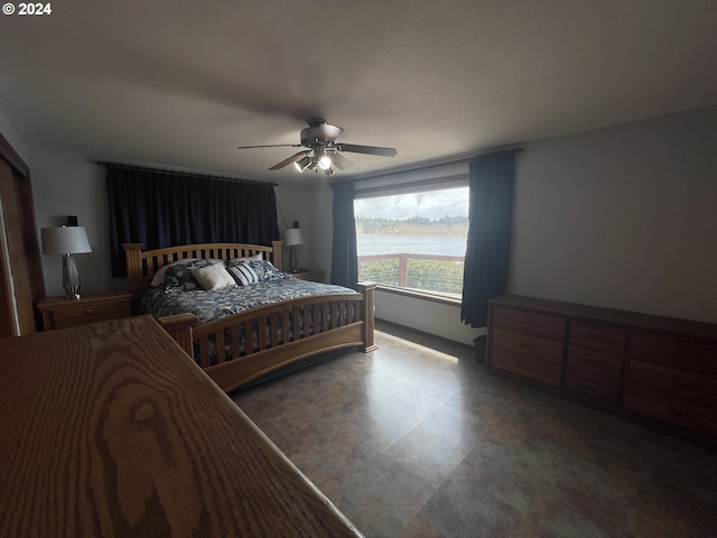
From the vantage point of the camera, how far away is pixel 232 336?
7.56 feet

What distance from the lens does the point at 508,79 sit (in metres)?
1.61

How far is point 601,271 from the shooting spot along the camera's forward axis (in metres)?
2.43

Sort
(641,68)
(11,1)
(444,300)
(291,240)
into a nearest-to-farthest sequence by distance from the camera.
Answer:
1. (11,1)
2. (641,68)
3. (444,300)
4. (291,240)

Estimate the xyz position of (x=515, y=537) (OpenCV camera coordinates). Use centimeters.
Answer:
(70, 119, 132)

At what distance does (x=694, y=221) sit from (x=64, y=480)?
3180 mm

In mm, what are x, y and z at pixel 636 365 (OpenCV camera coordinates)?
(1890, 658, 2020)

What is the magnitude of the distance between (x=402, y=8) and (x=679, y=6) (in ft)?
3.38

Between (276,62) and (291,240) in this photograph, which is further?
(291,240)

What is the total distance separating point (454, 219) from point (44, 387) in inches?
137

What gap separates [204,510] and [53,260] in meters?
4.07

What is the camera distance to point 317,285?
11.2 feet

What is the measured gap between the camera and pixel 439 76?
5.23 ft

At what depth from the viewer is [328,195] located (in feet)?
15.6

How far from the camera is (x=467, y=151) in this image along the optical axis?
120 inches

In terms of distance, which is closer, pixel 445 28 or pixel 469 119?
pixel 445 28

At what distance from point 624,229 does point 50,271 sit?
5253 millimetres

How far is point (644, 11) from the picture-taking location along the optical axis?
3.73ft

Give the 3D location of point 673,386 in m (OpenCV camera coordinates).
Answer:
(2.01, 0.75, 1.90)

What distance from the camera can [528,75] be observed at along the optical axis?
5.17 feet

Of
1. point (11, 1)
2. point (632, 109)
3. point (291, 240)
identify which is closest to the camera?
point (11, 1)

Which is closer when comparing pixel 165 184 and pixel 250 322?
pixel 250 322

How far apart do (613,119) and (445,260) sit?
1.95 meters
